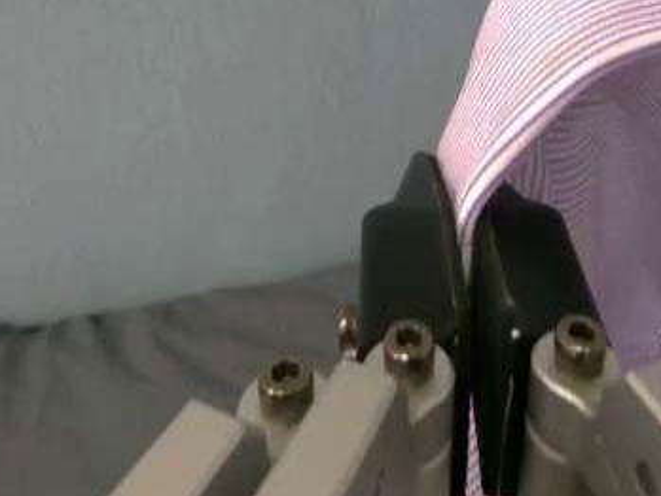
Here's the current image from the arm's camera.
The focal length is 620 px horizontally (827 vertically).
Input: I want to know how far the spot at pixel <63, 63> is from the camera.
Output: 402 mm
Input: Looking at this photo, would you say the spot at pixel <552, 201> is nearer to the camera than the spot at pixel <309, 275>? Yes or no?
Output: Yes
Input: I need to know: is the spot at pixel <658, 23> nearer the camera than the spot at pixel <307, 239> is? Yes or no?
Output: Yes
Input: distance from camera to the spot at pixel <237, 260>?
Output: 483 mm
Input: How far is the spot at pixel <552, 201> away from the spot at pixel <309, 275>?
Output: 344 mm
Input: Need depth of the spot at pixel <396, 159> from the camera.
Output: 423 mm
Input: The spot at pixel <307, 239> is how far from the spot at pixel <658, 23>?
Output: 365 mm
